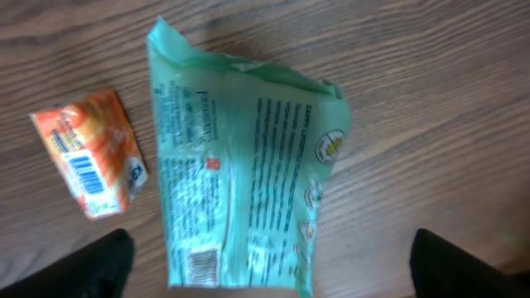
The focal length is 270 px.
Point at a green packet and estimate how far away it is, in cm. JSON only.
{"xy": [252, 122], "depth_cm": 8.9}
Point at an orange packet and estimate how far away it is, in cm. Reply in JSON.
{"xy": [84, 127], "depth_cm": 15.2}
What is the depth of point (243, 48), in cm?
18.5
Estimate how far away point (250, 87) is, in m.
0.085
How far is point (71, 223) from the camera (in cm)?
23.7
